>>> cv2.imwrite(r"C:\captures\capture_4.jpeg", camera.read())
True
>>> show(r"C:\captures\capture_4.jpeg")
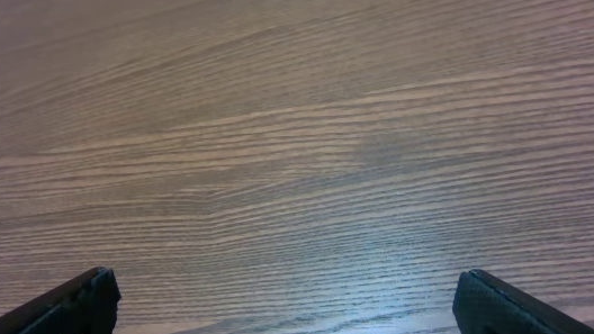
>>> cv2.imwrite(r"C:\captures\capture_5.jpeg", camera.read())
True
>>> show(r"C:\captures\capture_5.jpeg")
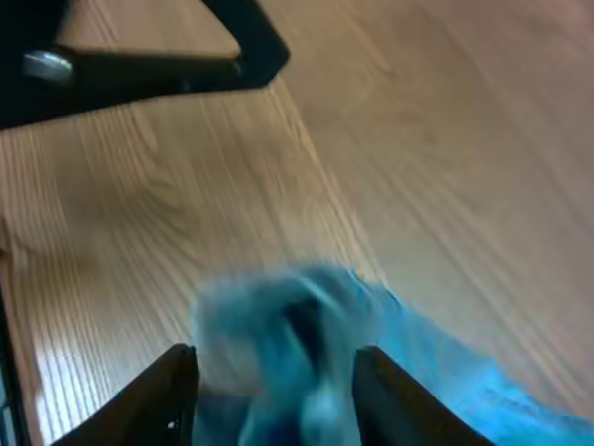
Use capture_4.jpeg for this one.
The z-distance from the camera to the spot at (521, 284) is 18.8 cm.
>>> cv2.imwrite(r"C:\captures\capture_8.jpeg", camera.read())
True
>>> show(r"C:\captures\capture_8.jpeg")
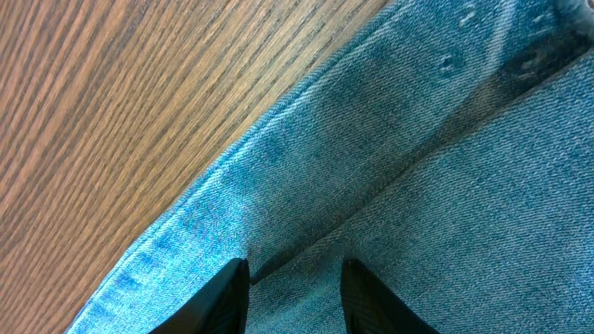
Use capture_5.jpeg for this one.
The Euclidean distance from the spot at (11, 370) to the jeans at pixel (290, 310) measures 28.1 cm.
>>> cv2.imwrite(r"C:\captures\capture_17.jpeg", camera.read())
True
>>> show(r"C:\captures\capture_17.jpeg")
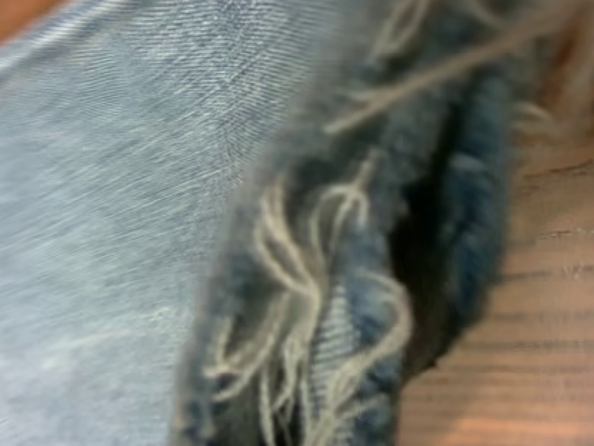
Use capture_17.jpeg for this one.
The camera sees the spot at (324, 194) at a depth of 10.3 cm.
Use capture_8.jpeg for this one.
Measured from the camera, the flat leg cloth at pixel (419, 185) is 8.6 cm away.
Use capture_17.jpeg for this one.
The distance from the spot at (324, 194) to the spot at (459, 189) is 2.8 cm.
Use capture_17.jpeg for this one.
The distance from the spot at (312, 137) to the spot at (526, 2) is 4.6 cm.
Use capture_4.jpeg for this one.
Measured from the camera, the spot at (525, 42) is 28.1 cm away.
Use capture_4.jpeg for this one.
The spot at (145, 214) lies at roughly 27.0 cm from the camera.
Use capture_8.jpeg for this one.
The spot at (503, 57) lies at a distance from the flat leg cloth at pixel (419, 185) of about 3.8 cm.
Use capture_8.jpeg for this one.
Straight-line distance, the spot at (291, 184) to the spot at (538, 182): 6.6 cm.
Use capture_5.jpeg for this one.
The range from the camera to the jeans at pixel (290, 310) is 39.3 cm.
